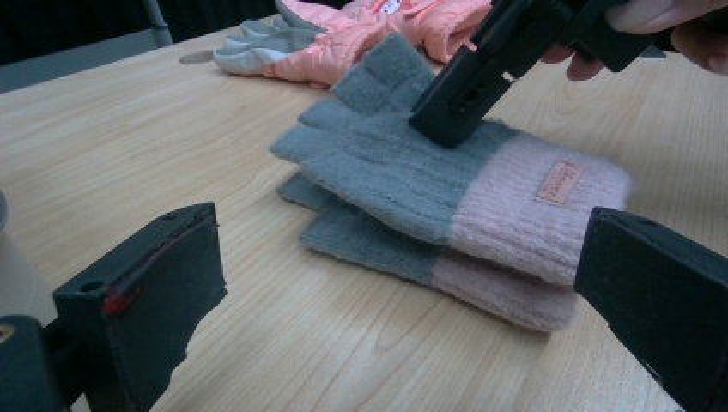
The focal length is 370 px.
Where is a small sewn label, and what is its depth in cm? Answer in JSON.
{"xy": [565, 175], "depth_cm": 15.3}
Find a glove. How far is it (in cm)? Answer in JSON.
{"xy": [344, 236], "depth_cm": 17.4}
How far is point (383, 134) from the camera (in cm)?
17.4
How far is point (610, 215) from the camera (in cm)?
8.3
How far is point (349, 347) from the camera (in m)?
0.139
